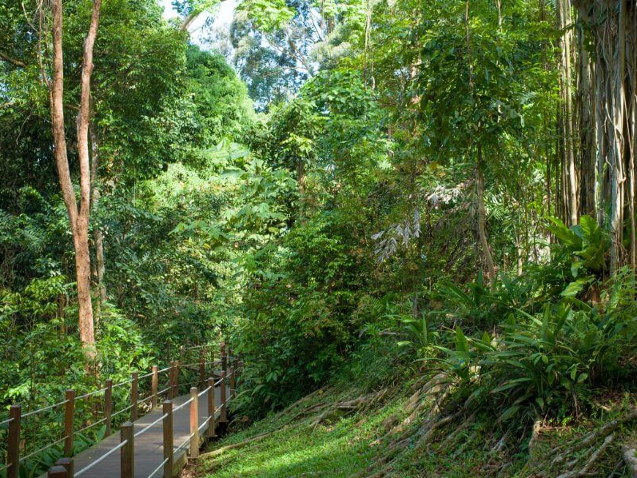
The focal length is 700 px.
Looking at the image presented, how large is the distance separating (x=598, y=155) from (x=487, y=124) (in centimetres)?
202

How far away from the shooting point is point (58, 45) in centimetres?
1153

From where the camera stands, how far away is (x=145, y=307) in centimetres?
1541

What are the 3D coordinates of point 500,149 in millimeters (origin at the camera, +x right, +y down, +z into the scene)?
(1940, -949, 7332)

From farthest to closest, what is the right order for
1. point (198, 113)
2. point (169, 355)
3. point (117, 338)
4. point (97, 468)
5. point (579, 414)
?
point (198, 113) → point (169, 355) → point (117, 338) → point (97, 468) → point (579, 414)

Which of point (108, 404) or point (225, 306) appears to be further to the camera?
point (225, 306)

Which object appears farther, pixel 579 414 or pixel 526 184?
pixel 526 184

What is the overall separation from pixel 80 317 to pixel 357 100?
5730 mm

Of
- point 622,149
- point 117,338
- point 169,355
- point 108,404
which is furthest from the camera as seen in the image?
point 169,355

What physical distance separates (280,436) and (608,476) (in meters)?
5.34

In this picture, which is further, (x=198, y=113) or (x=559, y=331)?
(x=198, y=113)

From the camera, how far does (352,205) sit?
1025 cm

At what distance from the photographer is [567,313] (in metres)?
4.32

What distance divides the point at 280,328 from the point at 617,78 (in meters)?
6.48

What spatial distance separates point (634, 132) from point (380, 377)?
3857 mm

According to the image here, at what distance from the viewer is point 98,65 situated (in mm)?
14480

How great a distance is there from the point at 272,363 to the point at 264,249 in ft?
6.22

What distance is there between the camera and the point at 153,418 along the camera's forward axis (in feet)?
32.0

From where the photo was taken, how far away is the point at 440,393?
518cm

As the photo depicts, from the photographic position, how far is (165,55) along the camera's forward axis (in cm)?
1456

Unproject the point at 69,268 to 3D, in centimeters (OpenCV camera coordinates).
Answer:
(-499, 58, 1456)

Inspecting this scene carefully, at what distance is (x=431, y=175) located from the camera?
30.7 feet

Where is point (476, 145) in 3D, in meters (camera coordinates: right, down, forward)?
(1.65, -0.98, 7.18)
